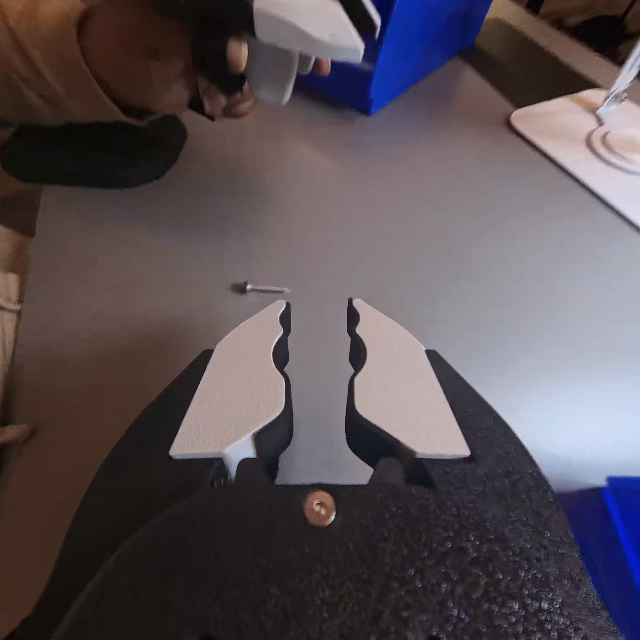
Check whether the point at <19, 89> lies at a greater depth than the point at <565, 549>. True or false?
True
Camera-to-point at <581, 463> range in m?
About 0.169 metres.
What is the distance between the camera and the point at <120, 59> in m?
Roughly 0.191 metres from the viewpoint.
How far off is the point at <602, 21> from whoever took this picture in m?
Looks like 1.425 metres.
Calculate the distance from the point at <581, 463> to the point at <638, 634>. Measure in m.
My estimate is 0.076 metres.
